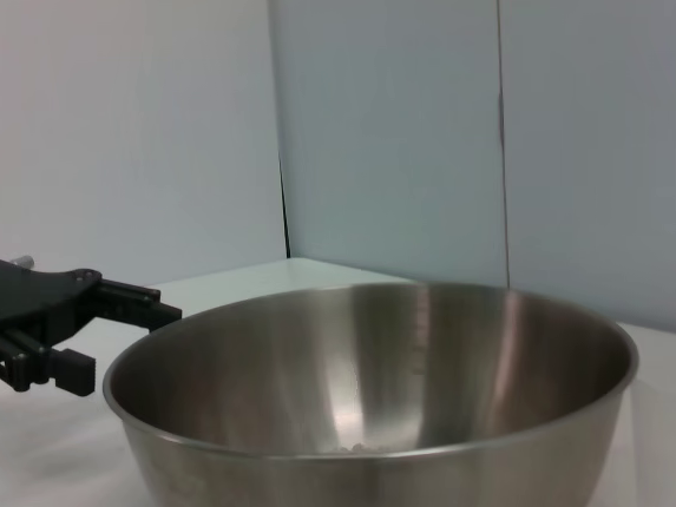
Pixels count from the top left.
Comparing the spot at (320, 336) with the spot at (136, 230), the object at greater depth is the spot at (136, 230).
Measured point to point, the bowl at pixel (371, 362) and the spot at (163, 91) are 580 millimeters apart.
The 3D distance between the spot at (217, 336) and the spot at (320, 336) comes to 63 millimeters.
Of the spot at (261, 270) and the bowl at pixel (371, 362), the one with the larger depth is the spot at (261, 270).
The spot at (350, 419) and the spot at (136, 230) are 558 millimeters apart.
Depth-wise, the spot at (163, 91) exceeds the spot at (217, 336) by 483 millimeters.
The estimated depth of the spot at (350, 419) from the camera is 417 millimeters.
The straight-line distance between the spot at (363, 337) and the spot at (261, 270) is 542 millimeters.
